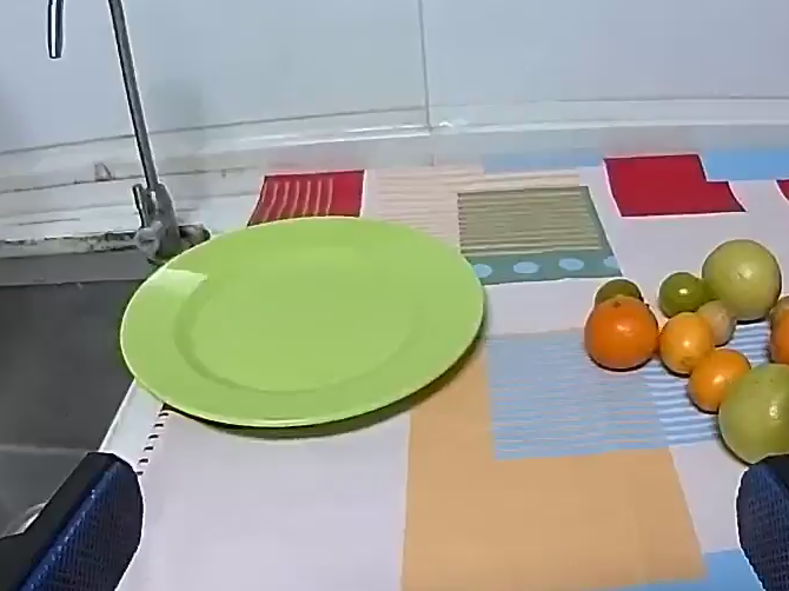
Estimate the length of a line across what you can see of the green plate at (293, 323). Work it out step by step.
Physical span ≈ 21.9 cm
Edges: (120, 342), (483, 302)
Span in pixels = √((483 − 120)² + (342 − 302)²) = 365 px
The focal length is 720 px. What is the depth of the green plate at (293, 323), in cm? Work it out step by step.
Depth = focal length × physical span / span in pixels = 720 × 21.9 / 365 = 43.2 cm
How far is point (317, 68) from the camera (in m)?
0.60
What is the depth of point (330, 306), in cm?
45.3
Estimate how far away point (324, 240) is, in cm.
51.2
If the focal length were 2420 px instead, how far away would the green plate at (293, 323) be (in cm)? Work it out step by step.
Depth = focal length × physical span / span in pixels = 2420 × 21.9 / 365 = 145.2 cm
